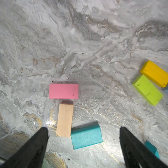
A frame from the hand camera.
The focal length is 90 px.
- the plain wood block located at (x=65, y=120) left-right relation to gripper: left
- hand lateral shift for the pink block located at (x=63, y=91): 4.2 cm to the left
- Camera frame vertical offset sign from the gripper axis for the teal block located at (x=86, y=137): down
- the pink block located at (x=63, y=91) offset from the gripper tips along pointing direction: 10.4 cm
- gripper advance to level with the plain wood block located at (x=65, y=120): 7.5 cm
- left/right shift for the teal block located at (x=86, y=137): 0.5 cm to the right
